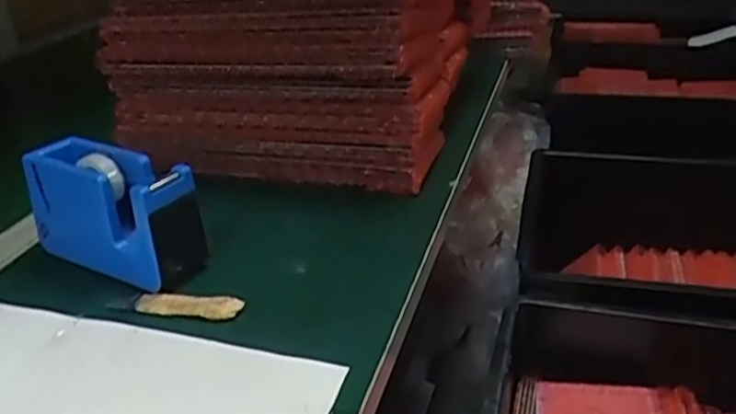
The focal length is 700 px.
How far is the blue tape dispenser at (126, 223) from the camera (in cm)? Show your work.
Opposite edges: (28, 193), (206, 239)
Actual size ≈ 12.8 cm
Size in pixels = √((206 − 28)² + (239 − 193)²) = 184 px
Depth = focal length × actual size / size in pixels = 700 × 12.8 / 184 = 48.7 cm
